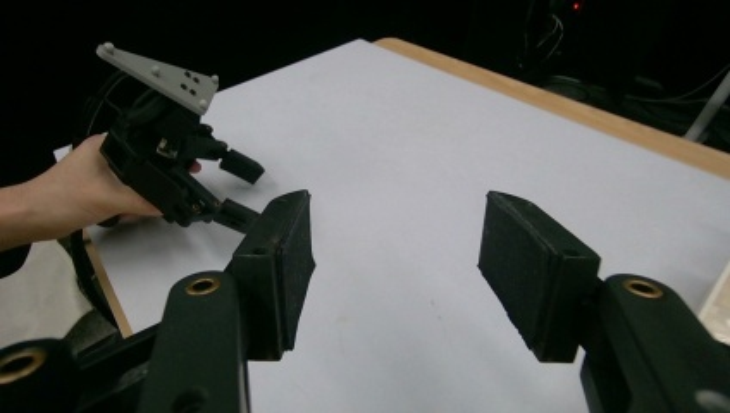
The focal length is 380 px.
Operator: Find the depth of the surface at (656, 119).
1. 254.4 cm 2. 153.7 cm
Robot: 2
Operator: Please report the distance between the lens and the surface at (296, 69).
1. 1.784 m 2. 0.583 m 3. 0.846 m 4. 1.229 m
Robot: 2
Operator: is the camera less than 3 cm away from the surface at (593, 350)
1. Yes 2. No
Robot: 2
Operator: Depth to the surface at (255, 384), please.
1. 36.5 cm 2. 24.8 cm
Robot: 2
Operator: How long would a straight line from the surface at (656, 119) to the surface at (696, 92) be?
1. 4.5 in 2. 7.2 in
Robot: 2
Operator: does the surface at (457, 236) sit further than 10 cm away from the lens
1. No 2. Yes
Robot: 2
